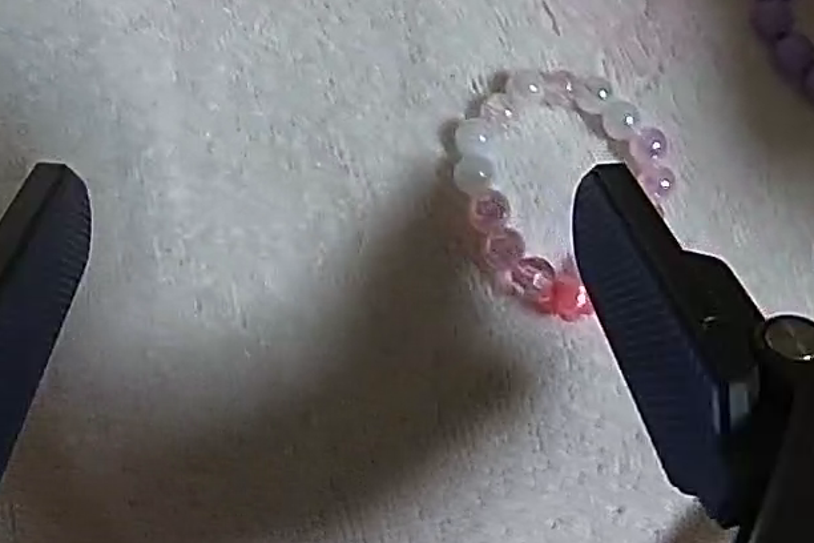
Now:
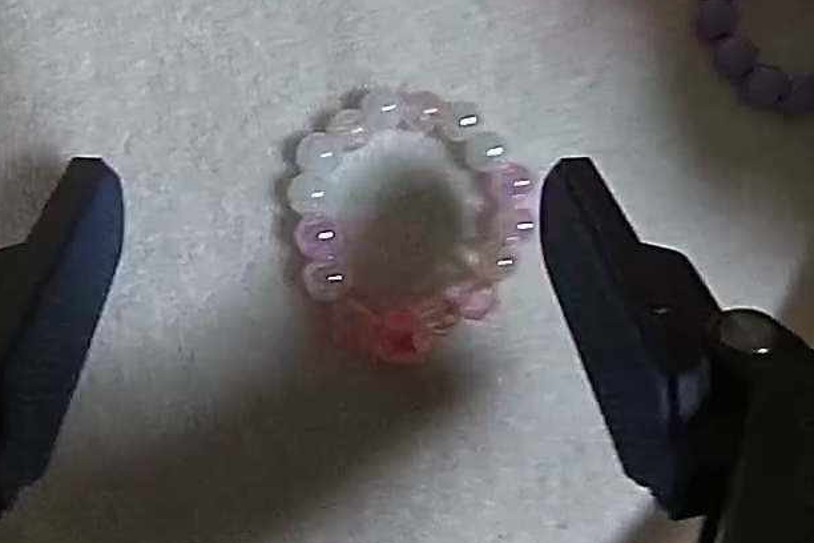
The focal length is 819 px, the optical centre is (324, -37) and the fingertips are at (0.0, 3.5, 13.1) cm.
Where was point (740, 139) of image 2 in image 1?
[797, 135]
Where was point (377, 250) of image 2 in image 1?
[443, 244]
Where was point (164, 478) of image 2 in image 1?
[238, 463]
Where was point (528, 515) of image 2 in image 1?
[589, 501]
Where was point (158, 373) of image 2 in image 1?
[237, 362]
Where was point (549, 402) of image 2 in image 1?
[609, 392]
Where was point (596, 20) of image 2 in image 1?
[656, 21]
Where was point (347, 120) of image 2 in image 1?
[418, 119]
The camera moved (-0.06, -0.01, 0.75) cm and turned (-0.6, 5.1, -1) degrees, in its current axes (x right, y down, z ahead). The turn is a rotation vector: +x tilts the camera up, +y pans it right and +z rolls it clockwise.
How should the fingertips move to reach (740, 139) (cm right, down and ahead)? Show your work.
Match in image 1: (797, 135)
Lens distortion: too large to triangulate
Depth ≈ 15.7 cm
Right of the camera ≈ 8.9 cm
Down from the camera ≈ 3.8 cm
Offset = (right, down, depth) - fingertips = (8.9, 3.8, 15.7) - (0.0, 3.5, 13.1) = (8.9, 0.3, 2.6) cm
Would closing now pinch that exact spot? no
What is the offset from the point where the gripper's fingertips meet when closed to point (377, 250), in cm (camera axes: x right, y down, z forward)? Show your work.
Match in image 1: (443, 244)
Lens distortion: too large to triangulate
Depth ≈ 13.7 cm
Right of the camera ≈ 0.9 cm
Down from the camera ≈ 5.0 cm
Offset = (right, down, depth) - fingertips = (0.9, 5.0, 13.7) - (0.0, 3.5, 13.1) = (0.9, 1.5, 0.6) cm
Would closing now pinch that exact spot? maybe
